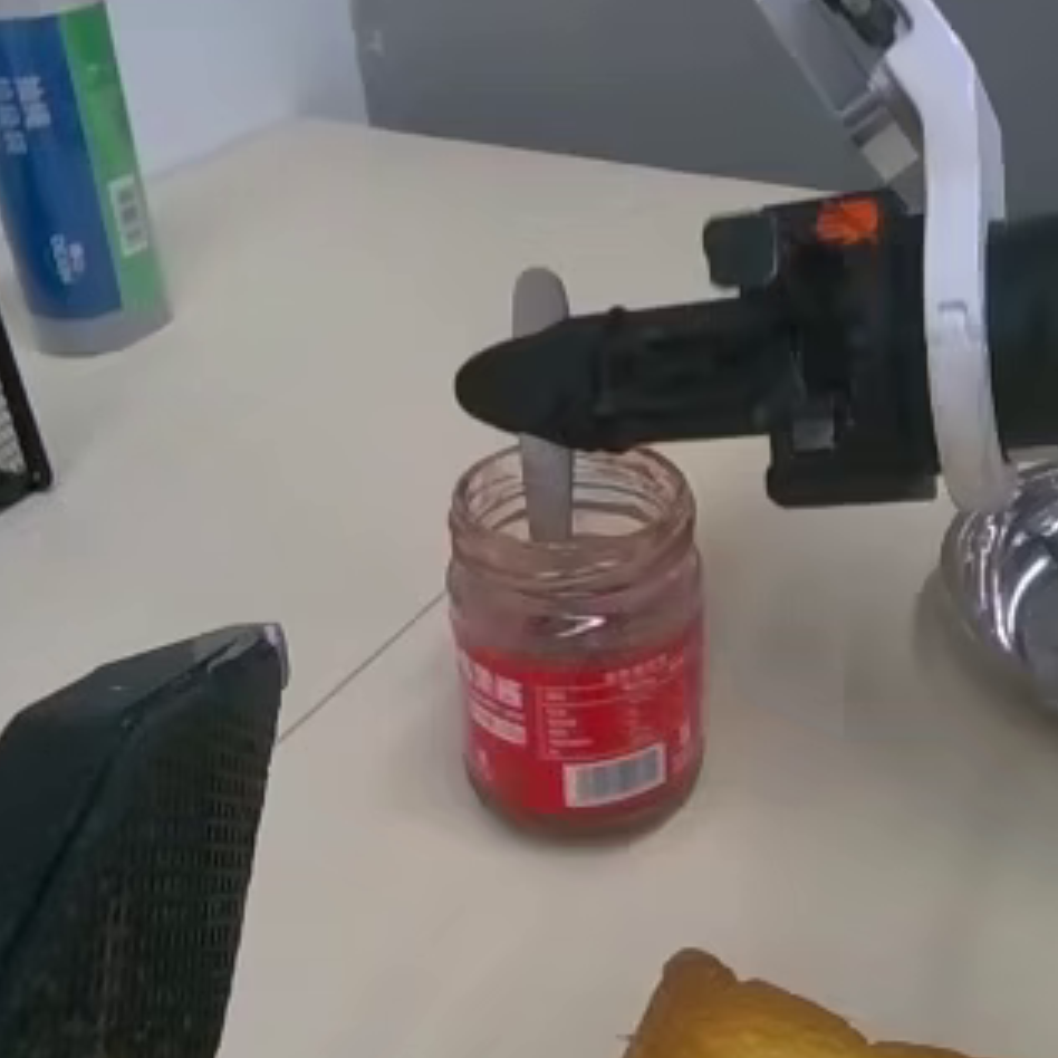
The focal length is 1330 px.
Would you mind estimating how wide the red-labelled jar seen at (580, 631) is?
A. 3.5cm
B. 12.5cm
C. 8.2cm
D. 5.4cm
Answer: D. 5.4cm
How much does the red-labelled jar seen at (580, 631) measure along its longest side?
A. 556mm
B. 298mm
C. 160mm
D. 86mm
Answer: D. 86mm
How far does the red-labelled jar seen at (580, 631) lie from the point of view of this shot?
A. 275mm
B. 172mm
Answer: A. 275mm
